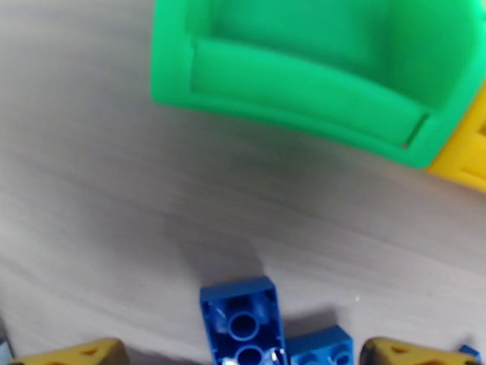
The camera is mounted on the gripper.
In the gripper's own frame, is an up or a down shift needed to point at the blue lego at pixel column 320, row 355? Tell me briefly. Shift down.
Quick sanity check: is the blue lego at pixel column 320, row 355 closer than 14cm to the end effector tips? Yep
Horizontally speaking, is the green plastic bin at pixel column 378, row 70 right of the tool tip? Yep
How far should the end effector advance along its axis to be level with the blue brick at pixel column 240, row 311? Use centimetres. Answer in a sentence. In the pointing direction, the distance still to close between the jaws and the blue brick at pixel column 240, row 311 is 3.4cm.
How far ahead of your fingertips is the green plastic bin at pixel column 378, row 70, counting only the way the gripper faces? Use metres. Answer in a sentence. Along the tool axis, the green plastic bin at pixel column 378, row 70 sits beyond the tool tip by 0.106m.
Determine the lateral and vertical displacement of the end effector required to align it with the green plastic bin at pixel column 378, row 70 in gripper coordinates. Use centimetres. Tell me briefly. Move 7.6cm to the right and 8.3cm up.
